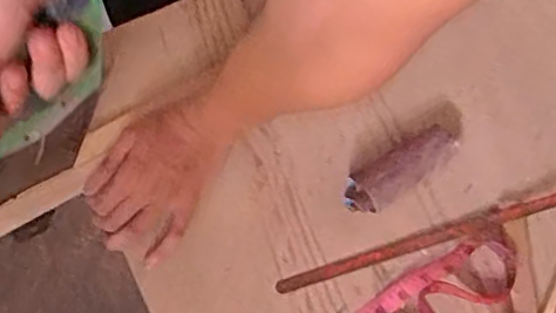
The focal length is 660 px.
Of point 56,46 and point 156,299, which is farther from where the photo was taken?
point 156,299

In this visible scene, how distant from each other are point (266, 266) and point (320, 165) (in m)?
0.108

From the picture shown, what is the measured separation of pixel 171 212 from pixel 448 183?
0.870 ft

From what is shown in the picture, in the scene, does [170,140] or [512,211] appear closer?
[170,140]

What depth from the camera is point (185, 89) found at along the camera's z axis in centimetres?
60.9

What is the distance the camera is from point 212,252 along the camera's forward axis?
58.9 centimetres

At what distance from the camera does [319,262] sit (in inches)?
24.38

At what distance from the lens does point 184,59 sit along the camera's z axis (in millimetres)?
623

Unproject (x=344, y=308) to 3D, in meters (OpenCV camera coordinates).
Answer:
(0.060, 0.140, 0.612)

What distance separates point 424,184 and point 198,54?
0.246 metres

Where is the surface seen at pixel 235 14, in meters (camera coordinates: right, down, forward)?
(-0.042, -0.135, 0.642)

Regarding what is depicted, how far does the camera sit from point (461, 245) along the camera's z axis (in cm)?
64.0

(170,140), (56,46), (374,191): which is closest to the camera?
(56,46)

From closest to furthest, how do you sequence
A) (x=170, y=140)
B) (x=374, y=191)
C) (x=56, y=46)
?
(x=56, y=46) < (x=170, y=140) < (x=374, y=191)

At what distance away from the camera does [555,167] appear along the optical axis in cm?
67.4

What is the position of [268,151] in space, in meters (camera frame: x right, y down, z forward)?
(-0.010, -0.004, 0.620)

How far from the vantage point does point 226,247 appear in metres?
0.593

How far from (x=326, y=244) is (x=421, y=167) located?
0.112 metres

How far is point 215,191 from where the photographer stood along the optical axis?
23.54 inches

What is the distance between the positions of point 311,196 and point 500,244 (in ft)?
0.593

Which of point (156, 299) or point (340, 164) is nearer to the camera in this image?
point (156, 299)

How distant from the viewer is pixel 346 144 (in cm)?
64.1

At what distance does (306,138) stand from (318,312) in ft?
0.532
